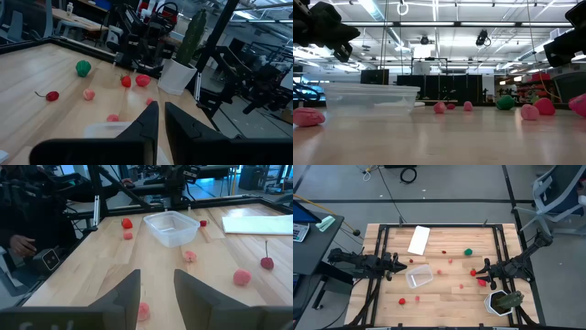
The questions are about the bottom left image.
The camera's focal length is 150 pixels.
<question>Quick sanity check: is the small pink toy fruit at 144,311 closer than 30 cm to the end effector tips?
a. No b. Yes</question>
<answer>b. Yes</answer>
